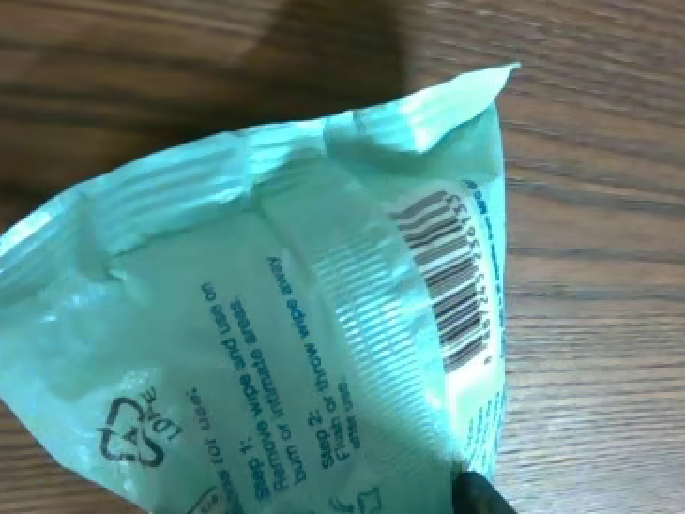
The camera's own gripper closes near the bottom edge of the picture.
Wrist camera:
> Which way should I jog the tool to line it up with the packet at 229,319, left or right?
The answer is left.
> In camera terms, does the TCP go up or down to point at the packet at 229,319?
Camera frame says up.
